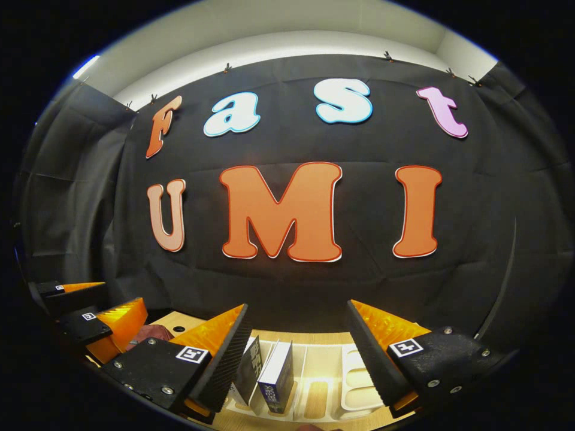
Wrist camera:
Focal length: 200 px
What's the camera's distance to the white rack at [326, 365] (m)? No need to be exact. Tell me briefly.
Answer:
0.34 m, roughly.
What's the camera's distance to the maroon bag at [150, 334] (m)? No need to be exact. Tell me briefly.
Answer:
0.39 m, roughly.
What's the camera's distance to the point at [218, 169] (m)? No need to be exact. Tell me briefly.
Answer:
0.62 m, roughly.
What's the camera's distance to the point at [392, 188] (m)? No need to be exact. Tell me briefly.
Answer:
0.50 m, roughly.
What's the camera's distance to the point at [383, 179] (m)? No need to be exact. Tell me briefly.
Answer:
0.51 m, roughly.
What's the camera's distance to the point at [418, 220] (m)? No need to be exact. Tell me briefly.
Answer:
0.49 m, roughly.
